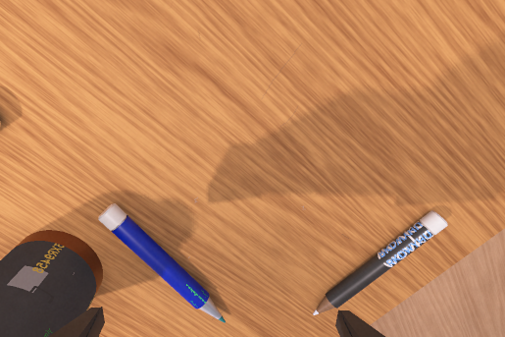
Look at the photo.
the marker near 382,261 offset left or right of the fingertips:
right 0.111 m
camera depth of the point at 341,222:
0.230 m
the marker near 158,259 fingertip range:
0.087 m
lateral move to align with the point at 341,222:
right 0.083 m
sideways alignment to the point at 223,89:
right 0.001 m
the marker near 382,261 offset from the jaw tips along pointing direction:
0.075 m
